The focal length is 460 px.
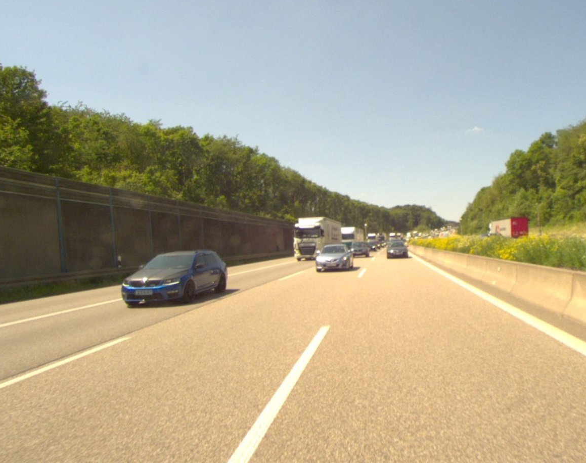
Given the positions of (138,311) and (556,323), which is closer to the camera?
(556,323)

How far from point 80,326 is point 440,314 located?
317 inches

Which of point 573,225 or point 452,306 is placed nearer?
point 452,306

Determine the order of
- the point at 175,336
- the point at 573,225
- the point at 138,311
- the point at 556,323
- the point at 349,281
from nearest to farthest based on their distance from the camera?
the point at 556,323 < the point at 175,336 < the point at 138,311 < the point at 349,281 < the point at 573,225

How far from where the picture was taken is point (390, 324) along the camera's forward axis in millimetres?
8823

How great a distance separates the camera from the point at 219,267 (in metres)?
16.0

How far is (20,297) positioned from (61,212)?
5.90 metres

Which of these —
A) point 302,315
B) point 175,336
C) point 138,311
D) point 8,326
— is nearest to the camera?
point 175,336

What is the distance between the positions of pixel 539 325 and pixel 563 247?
150 inches

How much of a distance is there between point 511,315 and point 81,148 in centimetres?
6804

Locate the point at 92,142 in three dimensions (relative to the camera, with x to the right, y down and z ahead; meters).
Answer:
(-27.53, -12.55, 71.84)

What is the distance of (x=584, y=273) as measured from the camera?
9057 millimetres

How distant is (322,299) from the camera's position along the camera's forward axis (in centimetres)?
1319

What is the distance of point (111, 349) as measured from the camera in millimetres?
8397

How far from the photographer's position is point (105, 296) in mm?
17808

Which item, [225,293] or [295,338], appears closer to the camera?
[295,338]

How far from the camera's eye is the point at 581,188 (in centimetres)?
7063

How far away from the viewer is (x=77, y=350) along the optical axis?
8.47m

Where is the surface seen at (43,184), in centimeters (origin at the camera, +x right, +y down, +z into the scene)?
(-1034, -196, 2179)

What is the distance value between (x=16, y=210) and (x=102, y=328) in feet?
38.8

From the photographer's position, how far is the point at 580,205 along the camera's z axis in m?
69.9

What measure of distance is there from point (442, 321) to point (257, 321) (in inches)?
156

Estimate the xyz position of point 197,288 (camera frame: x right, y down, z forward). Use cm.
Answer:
(-258, 169, 1387)
